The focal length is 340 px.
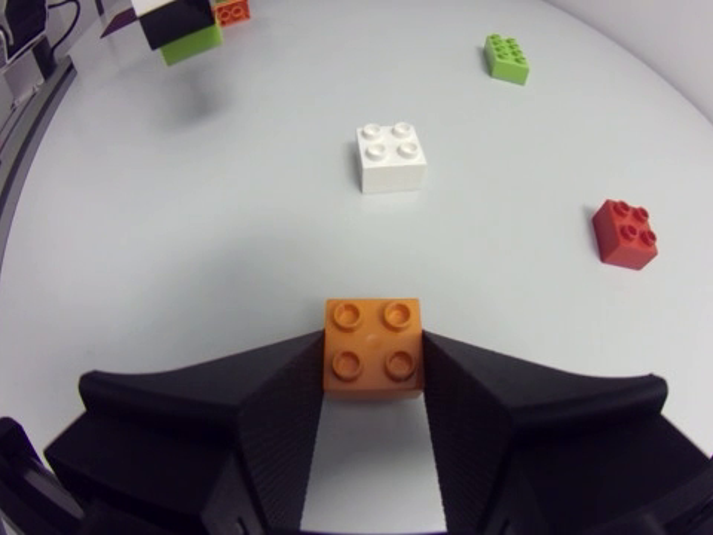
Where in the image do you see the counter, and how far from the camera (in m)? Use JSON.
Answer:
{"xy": [216, 240], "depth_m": 0.157}

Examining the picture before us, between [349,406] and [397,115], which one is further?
[397,115]

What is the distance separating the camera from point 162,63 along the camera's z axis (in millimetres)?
275

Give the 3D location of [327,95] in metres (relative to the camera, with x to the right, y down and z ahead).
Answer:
(-0.022, -0.121, 0.217)

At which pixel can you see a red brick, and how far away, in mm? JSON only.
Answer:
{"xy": [626, 234], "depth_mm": 132}

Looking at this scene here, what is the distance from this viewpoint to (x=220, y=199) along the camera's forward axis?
170 mm

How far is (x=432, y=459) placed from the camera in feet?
0.356

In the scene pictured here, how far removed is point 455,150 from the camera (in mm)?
187

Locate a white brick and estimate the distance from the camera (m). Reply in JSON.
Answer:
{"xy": [392, 155], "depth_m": 0.157}

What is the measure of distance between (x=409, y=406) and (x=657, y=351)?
137 millimetres

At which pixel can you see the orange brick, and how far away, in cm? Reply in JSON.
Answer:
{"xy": [373, 342], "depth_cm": 10.4}

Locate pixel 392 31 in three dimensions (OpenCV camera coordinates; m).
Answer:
(0.034, -0.240, 0.284)

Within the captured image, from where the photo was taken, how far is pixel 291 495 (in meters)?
0.064

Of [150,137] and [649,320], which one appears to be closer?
[649,320]

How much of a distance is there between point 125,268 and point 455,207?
177mm

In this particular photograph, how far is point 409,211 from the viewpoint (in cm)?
16.5

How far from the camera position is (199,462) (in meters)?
0.033

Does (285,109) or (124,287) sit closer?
(124,287)

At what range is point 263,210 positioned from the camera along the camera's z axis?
16.6 cm

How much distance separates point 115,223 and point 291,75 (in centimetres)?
17.3

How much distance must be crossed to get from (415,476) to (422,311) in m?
0.068
